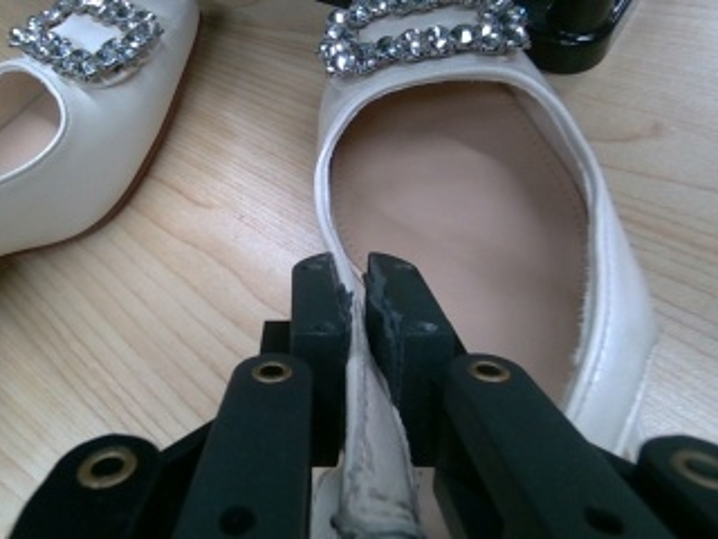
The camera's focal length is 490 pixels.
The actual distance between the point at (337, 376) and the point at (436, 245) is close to 9.1 cm.
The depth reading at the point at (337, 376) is 8.0 cm.
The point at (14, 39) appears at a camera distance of 16.6 cm.
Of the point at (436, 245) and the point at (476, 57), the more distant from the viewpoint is the point at (436, 245).
